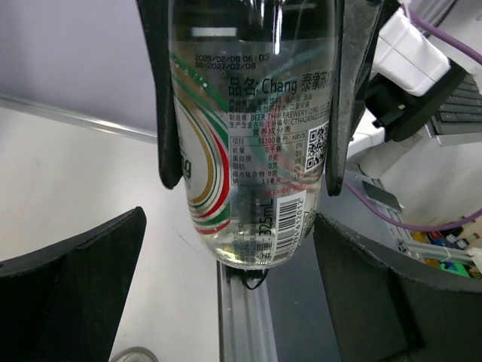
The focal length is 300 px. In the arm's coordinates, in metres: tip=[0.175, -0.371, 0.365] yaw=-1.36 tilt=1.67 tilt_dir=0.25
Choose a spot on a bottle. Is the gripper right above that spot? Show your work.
Bottle: pixel (253, 62)
Spot straight below the gripper: (228, 218)
Offset right in the picture ≈ -0.020 m, after correcting for the viewing angle (in raw pixels, the point is right of the landing spot)
Offset up in the picture ≈ -0.006 m, after correcting for the viewing angle (in raw pixels, the point is above the landing spot)
Picture right, in the arm's axes = (cos(yaw), sin(yaw)) = (cos(-1.36), sin(-1.36)) = (0.209, -0.978)
Picture up, in the arm's axes = (-sin(yaw), cos(yaw)) = (0.978, 0.209)
Move = offset right × picture right + offset up × picture up = -0.020 × (0.209, -0.978) + (-0.006) × (0.978, 0.209) = (-0.010, 0.018) m
New position = tip + move = (0.175, -0.371) + (-0.010, 0.018) = (0.165, -0.353) m
Length of the move = √((-0.010)² + 0.018²) = 0.021 m
Lined up (within 0.02 m)? 0.021 ≥ 0.02, so no
